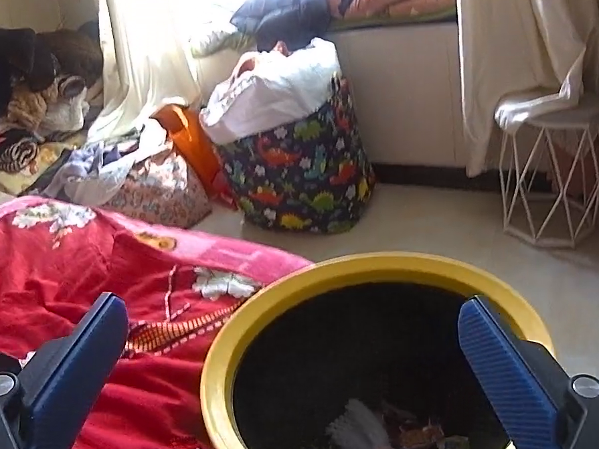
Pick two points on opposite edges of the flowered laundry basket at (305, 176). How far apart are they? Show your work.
Real span ≈ 50.2 cm
Edges: (233, 194), (362, 146)
Apparent span = sqrt((362 - 233)^2 + (194 - 146)^2) = 138 px
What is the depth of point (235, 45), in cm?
179.9
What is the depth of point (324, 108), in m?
1.31
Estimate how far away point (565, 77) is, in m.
0.94
